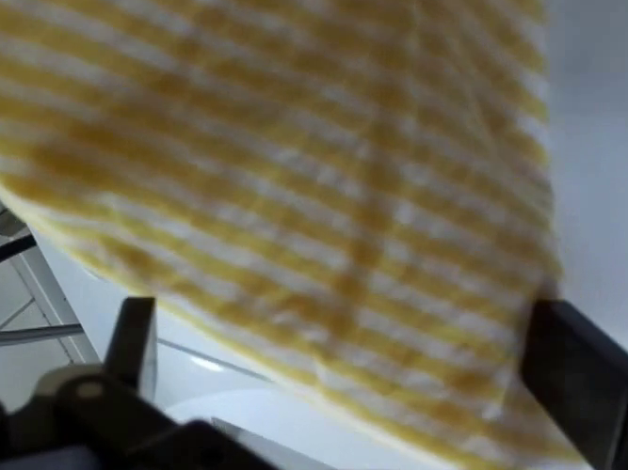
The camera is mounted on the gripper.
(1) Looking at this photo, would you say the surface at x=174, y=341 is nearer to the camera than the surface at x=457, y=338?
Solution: no
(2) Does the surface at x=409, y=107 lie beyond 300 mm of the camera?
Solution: no
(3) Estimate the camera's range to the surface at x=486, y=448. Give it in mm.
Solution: About 159 mm from the camera.
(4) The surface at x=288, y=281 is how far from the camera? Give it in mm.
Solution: Estimated at 149 mm.
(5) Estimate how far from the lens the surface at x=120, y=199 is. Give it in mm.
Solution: 141 mm or so.
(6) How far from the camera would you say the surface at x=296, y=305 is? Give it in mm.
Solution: It's roughly 150 mm from the lens.
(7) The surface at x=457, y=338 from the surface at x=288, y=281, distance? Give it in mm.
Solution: Around 39 mm.
